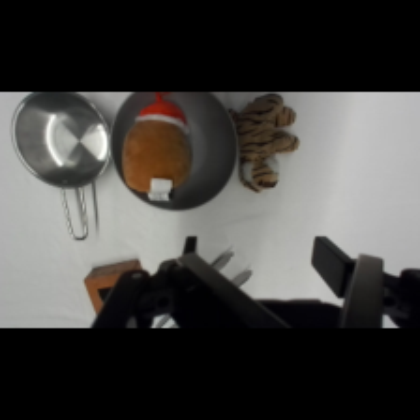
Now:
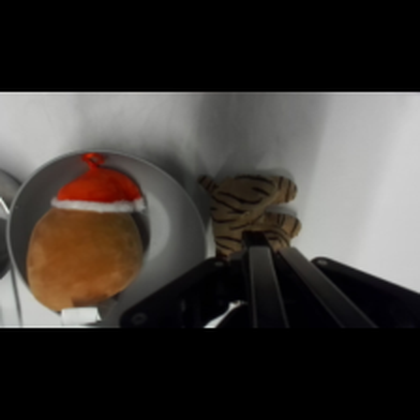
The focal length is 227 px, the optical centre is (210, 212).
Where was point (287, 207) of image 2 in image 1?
[289, 130]
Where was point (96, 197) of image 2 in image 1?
[166, 113]
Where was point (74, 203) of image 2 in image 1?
[153, 115]
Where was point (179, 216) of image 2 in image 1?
[213, 138]
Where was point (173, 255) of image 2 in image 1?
[209, 169]
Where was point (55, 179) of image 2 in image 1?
[137, 104]
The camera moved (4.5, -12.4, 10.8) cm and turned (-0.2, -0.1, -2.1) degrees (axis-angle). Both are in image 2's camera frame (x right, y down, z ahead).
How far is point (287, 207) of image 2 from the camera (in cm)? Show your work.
Match in image 1: (289, 130)
Lens distortion: small
With the camera's turn undone = (289, 130) rotated by (0.2, 0.1, 2.1) degrees = (293, 132)
Disparity in y = 132 − 207 = -75 px
Pixels from centre = 132 − 212 = -80 px
Depth = (focal length × move down − pixels from centre × move ahead) / disparity = (227 × (-12.4) − (-80) × 10.8) / (-75) = (-2814.8 − (-864)) / (-75) = -1950.8 / (-75) = 26.0 cm
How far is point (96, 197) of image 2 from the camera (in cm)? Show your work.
Match in image 1: (166, 113)
Lens distortion: small
With the camera's turn undone = (166, 113) rotated by (0.2, 0.1, 2.1) degrees = (170, 111)
Disparity in y = 111 − 197 = -86 px
Pixels from centre = 111 − 212 = -101 px
Depth = (focal length × move down − pixels from centre × move ahead) / disparity = (227 × (-12.4) − (-101) × 10.8) / (-86) = (-2814.8 − (-1090.8)) / (-86) = -1724 / (-86) = 20.0 cm
